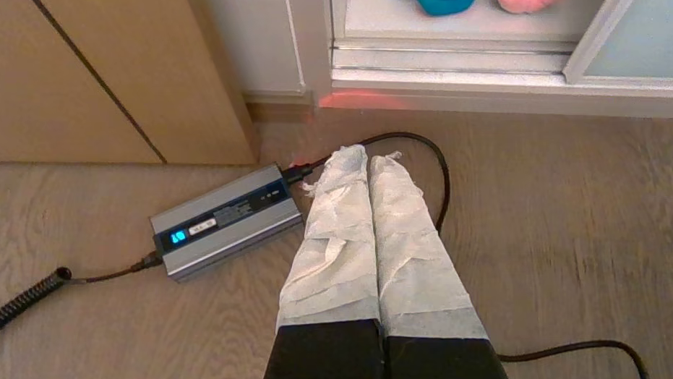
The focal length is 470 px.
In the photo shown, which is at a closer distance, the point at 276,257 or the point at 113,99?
the point at 113,99

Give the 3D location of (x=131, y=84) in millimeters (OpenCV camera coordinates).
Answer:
(-268, -137, 600)

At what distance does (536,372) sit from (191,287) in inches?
21.16

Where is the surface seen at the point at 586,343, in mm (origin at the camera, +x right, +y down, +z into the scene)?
(356, 220, 688)

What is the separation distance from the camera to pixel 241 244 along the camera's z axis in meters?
0.737

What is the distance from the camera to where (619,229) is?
2.529ft

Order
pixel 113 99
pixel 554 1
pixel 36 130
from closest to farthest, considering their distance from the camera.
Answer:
pixel 113 99
pixel 36 130
pixel 554 1

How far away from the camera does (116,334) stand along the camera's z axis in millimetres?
732

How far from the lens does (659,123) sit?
0.848m

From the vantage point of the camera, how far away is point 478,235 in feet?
2.534

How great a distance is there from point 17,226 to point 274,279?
0.477 meters

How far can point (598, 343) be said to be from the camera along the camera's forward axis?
2.248 feet

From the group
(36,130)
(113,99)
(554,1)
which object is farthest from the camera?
(554,1)

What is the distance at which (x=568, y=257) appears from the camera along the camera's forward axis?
0.754 m

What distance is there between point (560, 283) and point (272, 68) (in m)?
0.564

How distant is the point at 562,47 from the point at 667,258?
0.382 metres

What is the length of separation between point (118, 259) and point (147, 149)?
0.632 ft

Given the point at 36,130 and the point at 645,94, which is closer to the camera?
the point at 36,130

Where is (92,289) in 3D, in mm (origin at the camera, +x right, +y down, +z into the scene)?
(-405, 166, 762)

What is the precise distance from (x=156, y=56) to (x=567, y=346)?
0.682m

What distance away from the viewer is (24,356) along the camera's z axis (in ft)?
2.372

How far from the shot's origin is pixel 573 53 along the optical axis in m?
0.757

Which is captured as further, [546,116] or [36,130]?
[546,116]
